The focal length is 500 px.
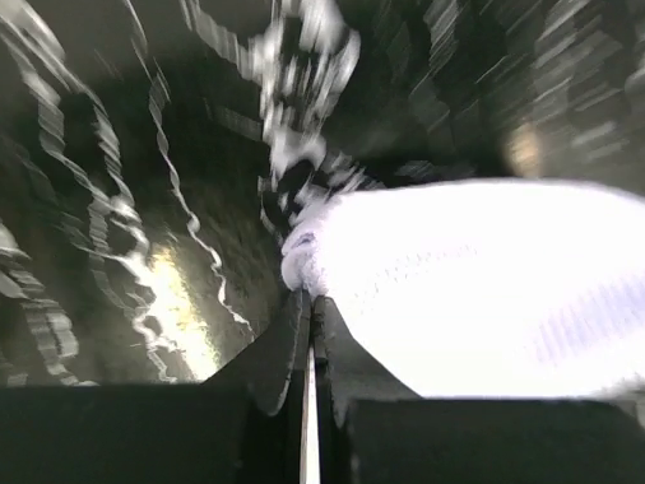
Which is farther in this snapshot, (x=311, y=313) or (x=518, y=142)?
(x=518, y=142)

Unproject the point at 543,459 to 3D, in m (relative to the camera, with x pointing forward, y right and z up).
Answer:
(0.032, 0.014, -0.014)

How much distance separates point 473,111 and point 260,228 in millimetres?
137

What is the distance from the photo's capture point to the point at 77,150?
258 mm

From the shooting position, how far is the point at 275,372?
0.281ft

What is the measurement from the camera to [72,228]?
26.4 cm

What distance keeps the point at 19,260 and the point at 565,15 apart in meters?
0.329

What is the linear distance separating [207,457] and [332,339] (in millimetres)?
71

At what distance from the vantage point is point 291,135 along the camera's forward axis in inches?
10.63

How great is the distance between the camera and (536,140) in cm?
28.7

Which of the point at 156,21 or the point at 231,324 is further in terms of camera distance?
the point at 231,324

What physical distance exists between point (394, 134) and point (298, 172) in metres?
0.057

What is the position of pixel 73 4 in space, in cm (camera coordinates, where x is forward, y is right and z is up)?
(24.5, -12.4, 11.9)

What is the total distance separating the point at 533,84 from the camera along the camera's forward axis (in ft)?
0.923

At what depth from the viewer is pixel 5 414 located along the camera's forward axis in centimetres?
3.3

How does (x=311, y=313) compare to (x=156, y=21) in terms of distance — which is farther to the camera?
(x=156, y=21)

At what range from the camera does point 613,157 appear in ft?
0.969
